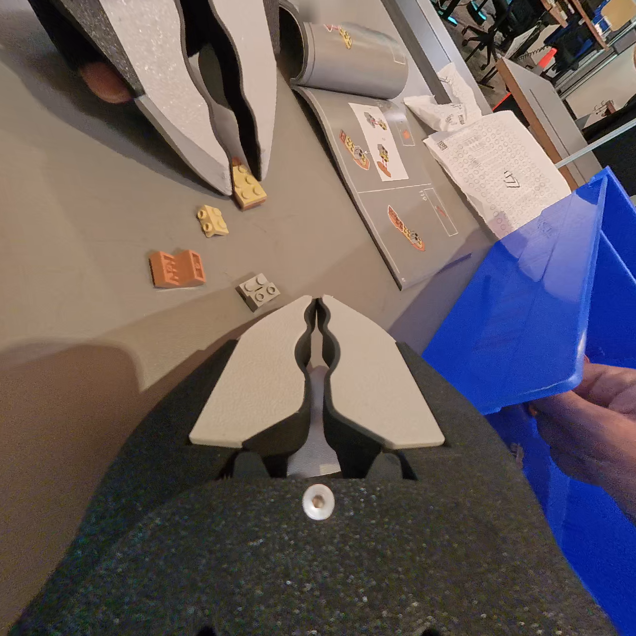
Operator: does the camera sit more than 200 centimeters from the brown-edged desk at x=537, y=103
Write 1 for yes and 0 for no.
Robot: 0
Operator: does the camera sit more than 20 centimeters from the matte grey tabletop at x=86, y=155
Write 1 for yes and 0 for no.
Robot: 0
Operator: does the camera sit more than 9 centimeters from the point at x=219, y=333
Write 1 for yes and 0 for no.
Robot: 1
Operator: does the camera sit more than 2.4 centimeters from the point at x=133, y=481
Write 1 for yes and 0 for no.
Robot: 1
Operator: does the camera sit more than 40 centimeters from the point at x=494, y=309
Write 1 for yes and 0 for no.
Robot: 0
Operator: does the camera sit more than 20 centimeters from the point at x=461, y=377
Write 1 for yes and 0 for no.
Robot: 0
